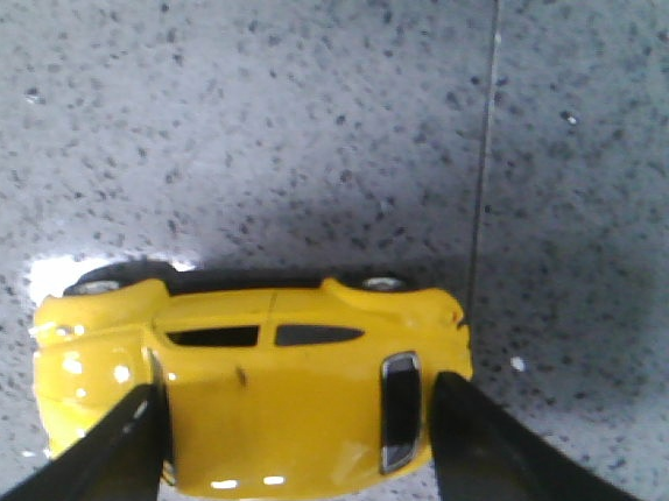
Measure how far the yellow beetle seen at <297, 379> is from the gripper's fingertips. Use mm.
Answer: Roughly 11mm.
